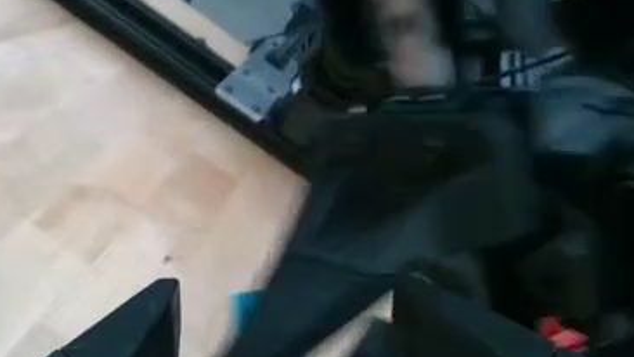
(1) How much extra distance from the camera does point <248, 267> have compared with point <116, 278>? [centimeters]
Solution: Approximately 7.4 centimetres.
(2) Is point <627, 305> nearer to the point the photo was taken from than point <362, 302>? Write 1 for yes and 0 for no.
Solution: 0
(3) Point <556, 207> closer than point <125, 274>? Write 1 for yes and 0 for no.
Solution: 1
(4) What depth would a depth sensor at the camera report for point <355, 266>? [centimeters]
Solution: Approximately 12.6 centimetres.
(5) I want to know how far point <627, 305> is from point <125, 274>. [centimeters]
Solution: Approximately 25.5 centimetres.
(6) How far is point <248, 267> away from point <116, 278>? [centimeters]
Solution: Approximately 10.1 centimetres.
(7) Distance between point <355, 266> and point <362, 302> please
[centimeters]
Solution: Approximately 0.8 centimetres.
